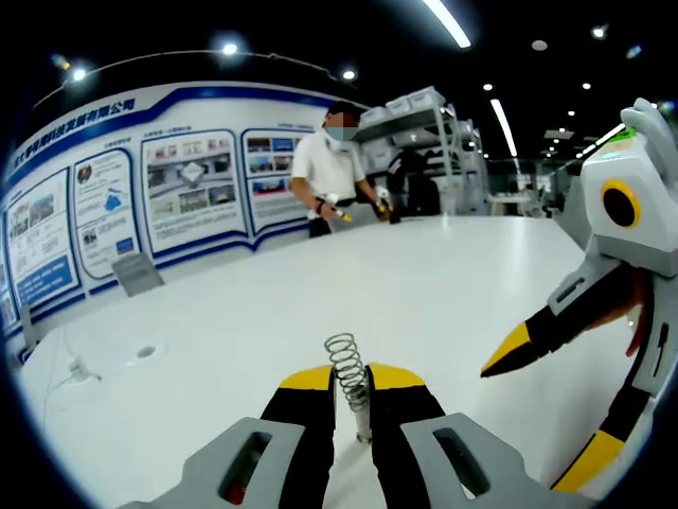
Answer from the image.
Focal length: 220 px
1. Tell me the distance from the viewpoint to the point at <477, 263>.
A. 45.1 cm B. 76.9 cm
A
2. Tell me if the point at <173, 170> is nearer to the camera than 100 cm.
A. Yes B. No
B
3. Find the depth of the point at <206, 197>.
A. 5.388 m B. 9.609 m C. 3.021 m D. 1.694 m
D
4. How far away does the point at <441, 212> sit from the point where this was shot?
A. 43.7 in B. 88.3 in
B
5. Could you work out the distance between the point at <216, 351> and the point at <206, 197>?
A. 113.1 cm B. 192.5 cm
B
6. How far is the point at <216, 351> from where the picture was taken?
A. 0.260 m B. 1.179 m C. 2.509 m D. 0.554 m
A
